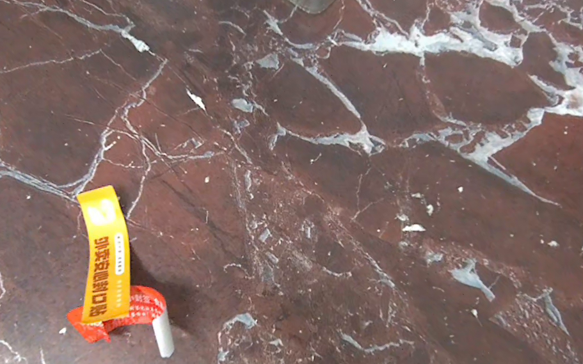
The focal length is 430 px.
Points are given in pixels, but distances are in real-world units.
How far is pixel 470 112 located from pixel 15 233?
26.8 centimetres

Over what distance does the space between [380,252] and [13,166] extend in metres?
0.210

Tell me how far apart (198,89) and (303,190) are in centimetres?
8.6

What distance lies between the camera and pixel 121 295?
204mm

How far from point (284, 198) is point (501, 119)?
0.139 meters

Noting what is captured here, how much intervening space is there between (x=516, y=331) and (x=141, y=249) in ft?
0.667

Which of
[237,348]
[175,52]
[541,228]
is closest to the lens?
[237,348]

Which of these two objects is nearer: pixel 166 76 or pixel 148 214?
pixel 148 214

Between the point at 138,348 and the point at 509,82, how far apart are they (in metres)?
0.259

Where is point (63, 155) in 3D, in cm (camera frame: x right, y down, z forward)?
(-13.1, -1.4, 24.5)

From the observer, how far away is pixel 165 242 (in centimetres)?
23.2

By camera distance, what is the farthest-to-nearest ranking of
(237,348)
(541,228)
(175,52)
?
(175,52) → (541,228) → (237,348)

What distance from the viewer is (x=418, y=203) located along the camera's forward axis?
0.245 m

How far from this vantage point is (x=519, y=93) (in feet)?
0.887

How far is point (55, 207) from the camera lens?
0.772 feet

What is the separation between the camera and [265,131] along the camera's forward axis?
25.5cm

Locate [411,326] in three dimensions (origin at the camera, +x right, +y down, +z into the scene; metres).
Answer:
(0.063, 0.071, 0.225)

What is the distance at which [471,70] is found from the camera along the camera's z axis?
274 millimetres

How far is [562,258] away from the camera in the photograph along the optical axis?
0.239 m

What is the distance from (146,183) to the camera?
242 mm

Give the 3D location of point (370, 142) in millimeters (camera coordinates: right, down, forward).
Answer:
(46, -21, 256)

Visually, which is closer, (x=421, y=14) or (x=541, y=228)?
(x=541, y=228)
